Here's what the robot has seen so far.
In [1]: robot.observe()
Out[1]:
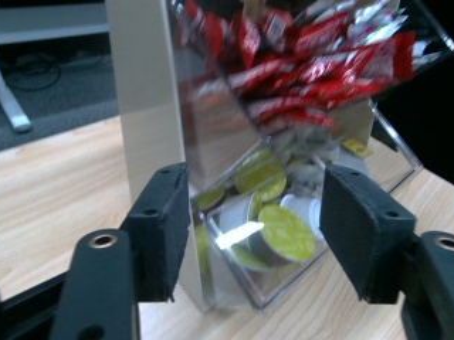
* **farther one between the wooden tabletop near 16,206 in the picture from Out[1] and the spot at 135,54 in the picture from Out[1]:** the wooden tabletop near 16,206 in the picture from Out[1]
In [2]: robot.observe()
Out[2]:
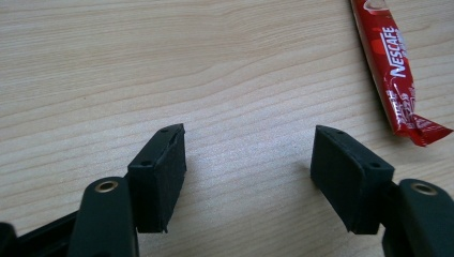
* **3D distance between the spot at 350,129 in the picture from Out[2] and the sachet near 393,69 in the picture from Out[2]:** 3.9 centimeters
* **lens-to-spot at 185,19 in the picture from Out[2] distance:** 16.4 centimeters
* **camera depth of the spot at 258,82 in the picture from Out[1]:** 14.7 centimeters
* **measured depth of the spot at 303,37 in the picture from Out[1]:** 18.7 centimeters
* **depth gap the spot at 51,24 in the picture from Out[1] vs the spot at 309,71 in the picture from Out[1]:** 138.5 centimeters
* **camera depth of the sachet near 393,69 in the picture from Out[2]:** 12.1 centimeters
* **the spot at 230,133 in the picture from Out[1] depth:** 15.6 centimeters
